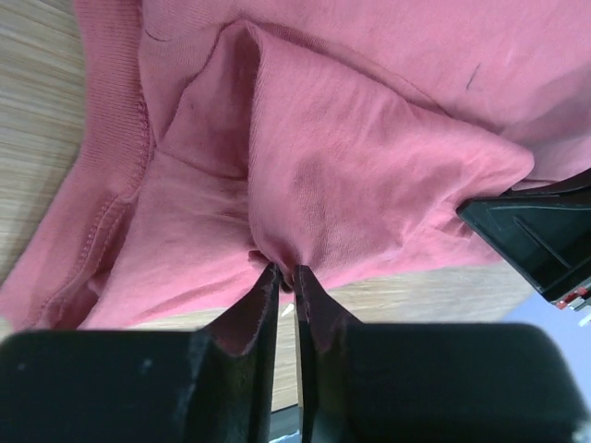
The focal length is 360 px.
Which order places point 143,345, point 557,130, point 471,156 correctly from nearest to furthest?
point 143,345, point 471,156, point 557,130

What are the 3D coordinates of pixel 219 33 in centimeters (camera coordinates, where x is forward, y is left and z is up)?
(10.7, 2.3, 5.7)

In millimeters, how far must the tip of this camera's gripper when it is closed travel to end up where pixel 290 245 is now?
11

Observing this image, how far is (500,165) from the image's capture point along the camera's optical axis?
0.731 feet

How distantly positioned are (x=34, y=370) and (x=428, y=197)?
203 millimetres

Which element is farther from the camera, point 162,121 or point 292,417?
point 292,417

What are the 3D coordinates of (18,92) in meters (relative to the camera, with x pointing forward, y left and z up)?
(0.103, 0.080, 0.038)

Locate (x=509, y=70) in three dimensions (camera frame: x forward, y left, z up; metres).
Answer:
(0.193, -0.115, 0.083)

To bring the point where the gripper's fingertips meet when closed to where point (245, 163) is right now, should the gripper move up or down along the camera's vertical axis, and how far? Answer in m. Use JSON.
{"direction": "up", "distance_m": 0.041}

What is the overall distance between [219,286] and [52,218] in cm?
8.4

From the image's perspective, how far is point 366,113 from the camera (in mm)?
150

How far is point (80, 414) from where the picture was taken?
29mm

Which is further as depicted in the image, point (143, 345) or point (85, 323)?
point (85, 323)

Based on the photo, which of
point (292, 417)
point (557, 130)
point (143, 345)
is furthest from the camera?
point (292, 417)

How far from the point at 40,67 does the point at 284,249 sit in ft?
0.34

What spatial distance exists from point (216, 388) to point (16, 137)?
0.12 m

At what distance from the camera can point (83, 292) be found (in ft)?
0.51

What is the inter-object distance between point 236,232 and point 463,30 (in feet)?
0.44

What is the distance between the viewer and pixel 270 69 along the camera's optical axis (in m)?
0.11

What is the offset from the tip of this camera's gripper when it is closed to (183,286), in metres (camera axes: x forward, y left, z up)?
(0.017, 0.049, -0.011)

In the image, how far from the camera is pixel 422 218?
21.4 centimetres

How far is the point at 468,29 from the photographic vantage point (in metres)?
0.16

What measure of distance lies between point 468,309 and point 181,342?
0.65 metres

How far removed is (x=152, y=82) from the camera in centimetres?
10.9

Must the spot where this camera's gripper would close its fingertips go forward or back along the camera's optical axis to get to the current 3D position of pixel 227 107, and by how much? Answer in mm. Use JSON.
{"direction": "back", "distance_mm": 25}

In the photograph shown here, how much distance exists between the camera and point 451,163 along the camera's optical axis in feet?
0.66

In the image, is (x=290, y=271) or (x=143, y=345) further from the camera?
(x=290, y=271)
